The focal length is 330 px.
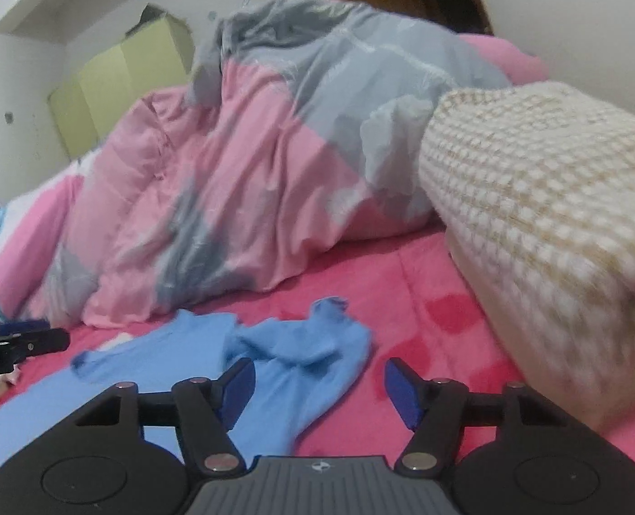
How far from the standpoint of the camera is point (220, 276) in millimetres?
387

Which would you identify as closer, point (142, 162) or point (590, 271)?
point (590, 271)

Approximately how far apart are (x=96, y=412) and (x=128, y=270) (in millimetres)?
450

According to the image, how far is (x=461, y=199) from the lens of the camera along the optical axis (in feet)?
0.673

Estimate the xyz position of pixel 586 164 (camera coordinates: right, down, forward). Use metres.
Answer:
(0.139, -0.052, 0.131)

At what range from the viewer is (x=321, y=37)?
0.507 meters

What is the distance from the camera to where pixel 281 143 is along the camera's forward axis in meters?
0.399

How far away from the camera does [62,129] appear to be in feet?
5.772

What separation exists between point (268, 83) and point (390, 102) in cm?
19.4

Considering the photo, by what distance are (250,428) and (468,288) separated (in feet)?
0.702

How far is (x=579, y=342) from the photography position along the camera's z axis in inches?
3.77

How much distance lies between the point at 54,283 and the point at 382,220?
1.997 feet

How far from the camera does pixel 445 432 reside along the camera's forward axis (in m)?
0.066

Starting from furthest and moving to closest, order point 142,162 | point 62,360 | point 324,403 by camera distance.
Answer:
point 142,162 → point 62,360 → point 324,403

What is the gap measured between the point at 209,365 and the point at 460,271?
0.249 meters

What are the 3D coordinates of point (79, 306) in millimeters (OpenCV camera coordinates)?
(-459, 86, 529)

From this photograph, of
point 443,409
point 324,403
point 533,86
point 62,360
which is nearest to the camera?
point 443,409

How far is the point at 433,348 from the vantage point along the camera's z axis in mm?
234

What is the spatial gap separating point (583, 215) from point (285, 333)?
0.243m

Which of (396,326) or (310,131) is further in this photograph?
(310,131)

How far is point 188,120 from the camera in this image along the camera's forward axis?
55.7 cm

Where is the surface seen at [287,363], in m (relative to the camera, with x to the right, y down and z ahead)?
(-0.024, 0.084, 0.262)
